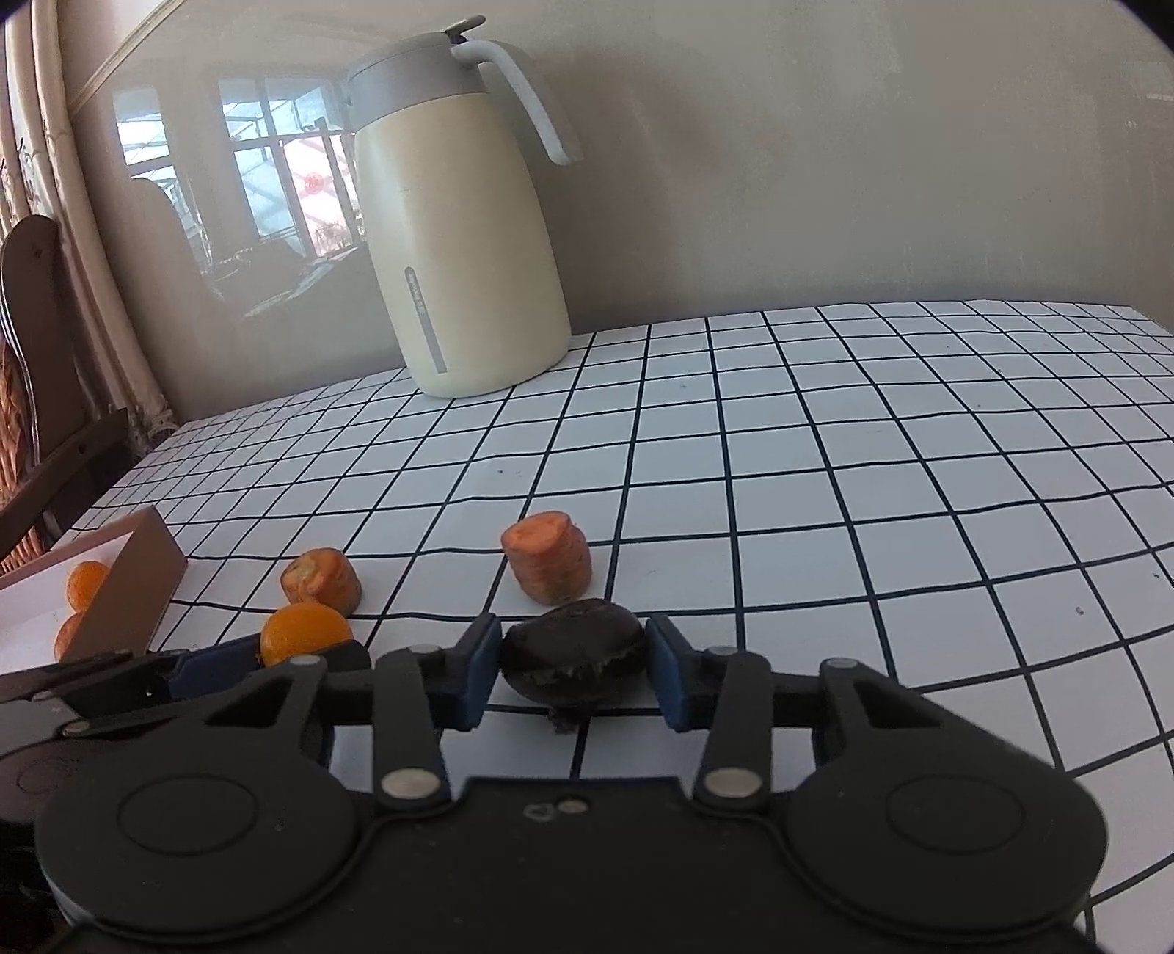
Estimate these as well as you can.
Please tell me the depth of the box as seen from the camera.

9.5 inches.

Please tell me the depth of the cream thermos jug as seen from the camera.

12.8 inches.

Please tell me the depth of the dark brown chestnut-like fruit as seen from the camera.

4.9 inches.

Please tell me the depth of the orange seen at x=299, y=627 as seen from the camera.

6.8 inches.

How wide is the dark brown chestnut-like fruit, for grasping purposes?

1.4 inches.

